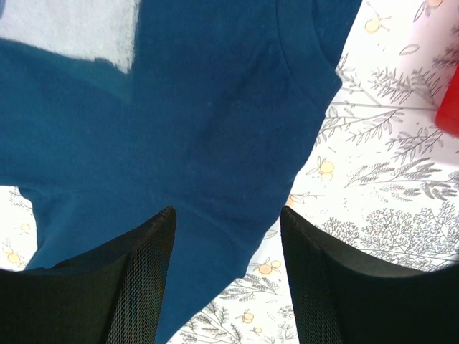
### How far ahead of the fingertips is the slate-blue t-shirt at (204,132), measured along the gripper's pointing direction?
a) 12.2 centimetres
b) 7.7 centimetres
b

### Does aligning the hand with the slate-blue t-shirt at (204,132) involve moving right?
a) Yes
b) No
b

